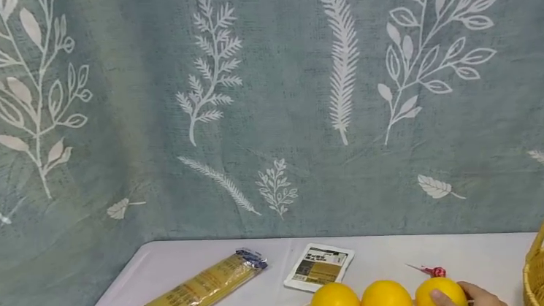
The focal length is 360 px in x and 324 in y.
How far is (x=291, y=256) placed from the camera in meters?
0.68

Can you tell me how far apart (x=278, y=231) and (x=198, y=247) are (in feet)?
0.52

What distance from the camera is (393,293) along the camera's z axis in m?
0.48

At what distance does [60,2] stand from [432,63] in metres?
0.51

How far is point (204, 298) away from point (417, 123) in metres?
0.47

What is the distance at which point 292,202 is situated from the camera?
69.0 cm

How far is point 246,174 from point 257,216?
0.11m

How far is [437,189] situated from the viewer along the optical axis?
62.9 cm

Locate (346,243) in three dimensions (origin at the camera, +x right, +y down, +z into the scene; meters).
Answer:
(0.147, 0.200, 0.691)

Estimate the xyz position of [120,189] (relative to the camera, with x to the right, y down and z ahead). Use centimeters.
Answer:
(-25.7, 7.3, 69.6)

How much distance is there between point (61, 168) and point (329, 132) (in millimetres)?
387

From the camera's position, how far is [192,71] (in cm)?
60.3

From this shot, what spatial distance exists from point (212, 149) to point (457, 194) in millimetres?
457

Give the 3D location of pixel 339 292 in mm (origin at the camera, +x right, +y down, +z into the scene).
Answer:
(99, 231, 513)

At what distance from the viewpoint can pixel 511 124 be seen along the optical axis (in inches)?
21.41

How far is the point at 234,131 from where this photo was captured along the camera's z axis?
25.14 inches

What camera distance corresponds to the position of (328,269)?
0.62 metres

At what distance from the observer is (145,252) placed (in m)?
0.76
